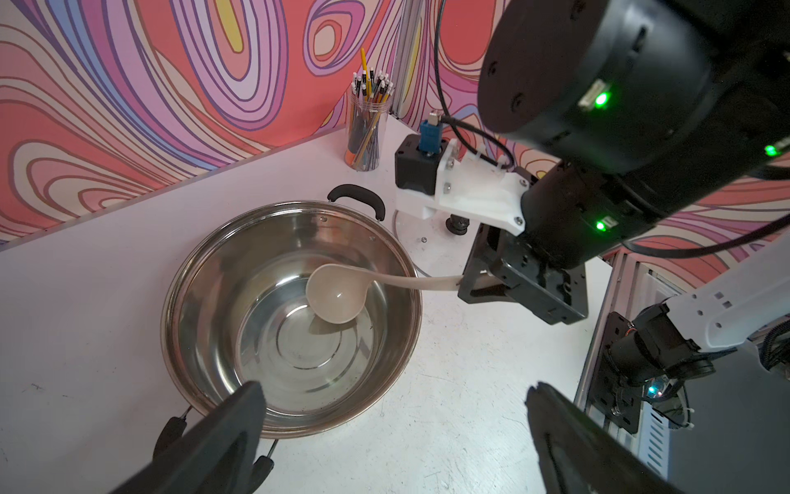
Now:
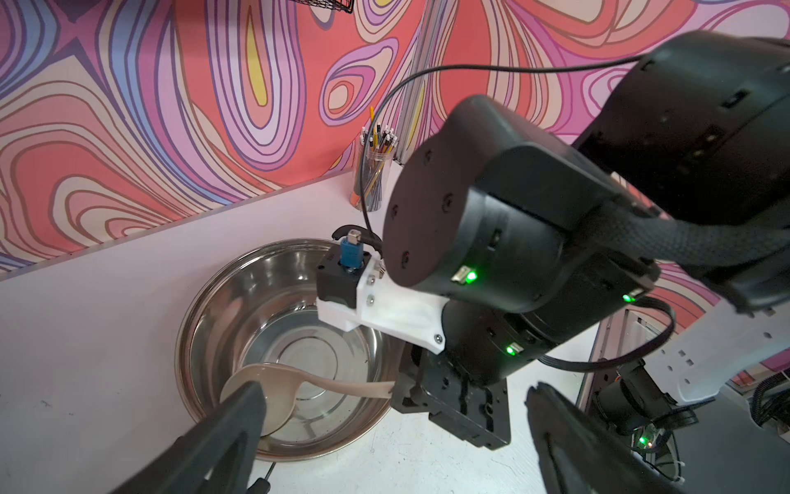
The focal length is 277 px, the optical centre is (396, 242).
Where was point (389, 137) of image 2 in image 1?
[384, 84]
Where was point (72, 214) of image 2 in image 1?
[38, 185]
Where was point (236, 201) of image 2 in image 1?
[221, 166]
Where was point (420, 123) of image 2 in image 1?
[417, 68]
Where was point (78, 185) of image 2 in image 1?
[37, 151]
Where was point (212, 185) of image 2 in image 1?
[192, 148]
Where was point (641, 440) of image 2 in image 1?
[650, 389]
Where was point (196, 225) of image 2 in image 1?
[182, 191]
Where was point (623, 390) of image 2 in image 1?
[636, 341]
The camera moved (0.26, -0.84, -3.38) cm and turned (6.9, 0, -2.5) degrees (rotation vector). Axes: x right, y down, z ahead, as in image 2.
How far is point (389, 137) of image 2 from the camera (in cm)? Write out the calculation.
Same point in image 1: (384, 84)
Lens distortion: small, but non-square pixels can throw off triangulation
Depth by eye ≈ 59.6 cm
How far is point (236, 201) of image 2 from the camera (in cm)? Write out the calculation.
Same point in image 1: (221, 166)
Lens distortion: small
With the camera's turn undone = (221, 166) rotated by (-6.9, 0, 2.5) degrees = (228, 194)
Shift in x = 228 − 236 = -8 px, too small to triangulate
Depth by eye ≈ 62.6 cm
